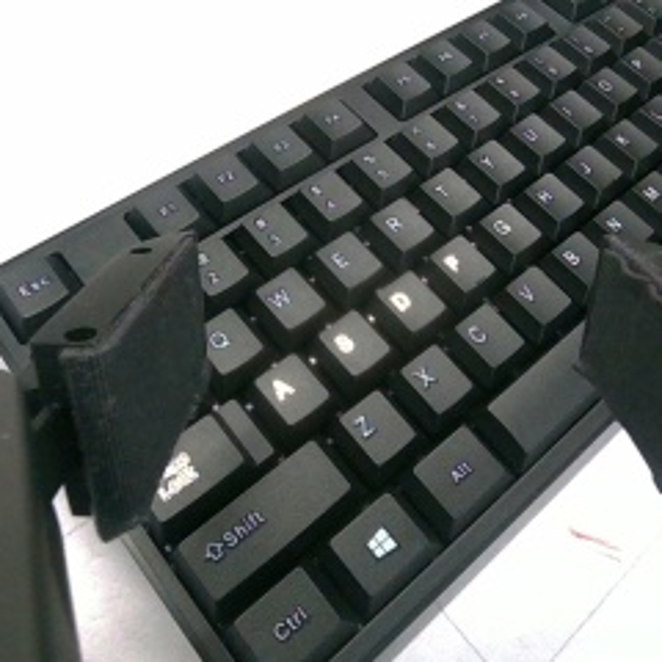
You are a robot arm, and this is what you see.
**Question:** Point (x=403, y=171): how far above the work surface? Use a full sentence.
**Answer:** Measured up from the work surface, point (x=403, y=171) is at 2.2 centimeters.

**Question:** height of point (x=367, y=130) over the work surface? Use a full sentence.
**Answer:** Relative to the work surface, the height of point (x=367, y=130) is 2.0 centimeters.

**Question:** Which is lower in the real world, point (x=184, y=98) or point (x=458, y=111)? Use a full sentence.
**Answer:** The one that's lower is point (x=184, y=98).

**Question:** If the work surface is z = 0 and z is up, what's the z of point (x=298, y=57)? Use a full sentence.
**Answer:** Measured up from the work surface, point (x=298, y=57) is at 0.0 centimeters.

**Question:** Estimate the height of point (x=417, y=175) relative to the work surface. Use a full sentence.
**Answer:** Relative to the work surface, the height of point (x=417, y=175) is 1.8 centimeters.

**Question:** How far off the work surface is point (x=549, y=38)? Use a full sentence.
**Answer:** Point (x=549, y=38) is 1.7 centimeters above the work surface.

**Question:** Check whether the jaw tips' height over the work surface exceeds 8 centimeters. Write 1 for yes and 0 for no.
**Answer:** 0

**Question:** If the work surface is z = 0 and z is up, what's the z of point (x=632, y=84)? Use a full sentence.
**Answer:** Relative to the work surface, the height of point (x=632, y=84) is 1.8 centimeters.

